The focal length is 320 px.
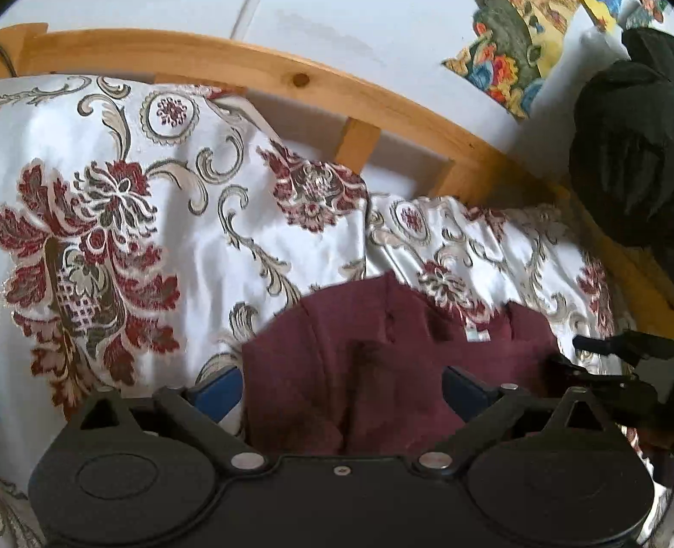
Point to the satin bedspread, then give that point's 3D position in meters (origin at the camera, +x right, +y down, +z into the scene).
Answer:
(262, 235), at (-0.073, -0.038, 0.306)

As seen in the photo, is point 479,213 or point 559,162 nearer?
point 479,213

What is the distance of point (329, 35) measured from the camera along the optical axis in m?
0.36

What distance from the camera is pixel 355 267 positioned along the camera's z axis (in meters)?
0.30

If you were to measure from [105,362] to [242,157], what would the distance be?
9.47 inches

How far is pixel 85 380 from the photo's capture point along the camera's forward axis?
0.426ft

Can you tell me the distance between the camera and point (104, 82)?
0.646 ft

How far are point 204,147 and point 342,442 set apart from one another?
28.3 cm

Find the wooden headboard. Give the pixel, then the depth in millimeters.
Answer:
(381, 110), 385 millimeters

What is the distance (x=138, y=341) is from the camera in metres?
0.17

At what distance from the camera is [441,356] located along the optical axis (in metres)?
0.24

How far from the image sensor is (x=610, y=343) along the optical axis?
245mm

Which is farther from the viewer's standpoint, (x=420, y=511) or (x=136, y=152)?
(x=136, y=152)

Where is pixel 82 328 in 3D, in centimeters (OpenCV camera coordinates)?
(-14.9, 2.9, 14.1)

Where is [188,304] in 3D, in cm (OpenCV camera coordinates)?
(-10.5, 2.1, 20.9)

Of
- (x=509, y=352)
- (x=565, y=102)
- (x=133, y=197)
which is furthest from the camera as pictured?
(x=565, y=102)

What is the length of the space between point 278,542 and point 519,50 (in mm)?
674

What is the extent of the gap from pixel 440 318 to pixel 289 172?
233 mm

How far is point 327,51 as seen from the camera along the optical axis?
0.37 m
